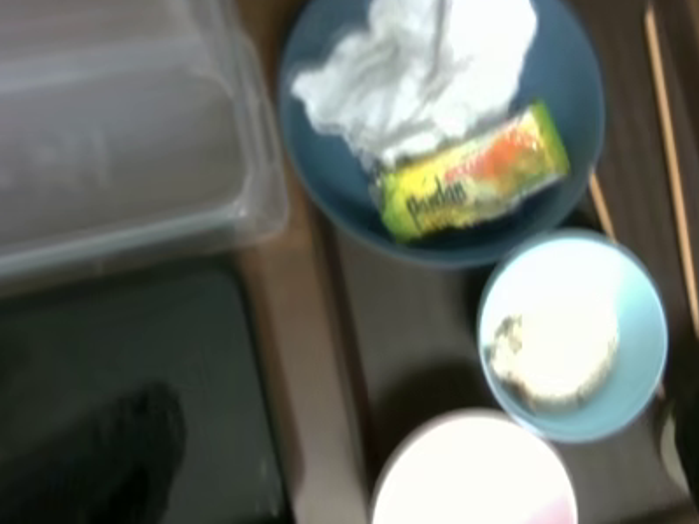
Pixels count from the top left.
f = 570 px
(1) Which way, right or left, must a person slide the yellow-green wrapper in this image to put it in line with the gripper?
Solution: left
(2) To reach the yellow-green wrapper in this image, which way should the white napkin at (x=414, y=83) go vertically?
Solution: down
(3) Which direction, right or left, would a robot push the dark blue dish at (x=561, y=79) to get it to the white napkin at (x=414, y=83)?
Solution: left
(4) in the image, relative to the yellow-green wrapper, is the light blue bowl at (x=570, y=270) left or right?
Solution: right
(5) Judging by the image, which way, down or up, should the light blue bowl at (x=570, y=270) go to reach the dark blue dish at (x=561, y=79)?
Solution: up
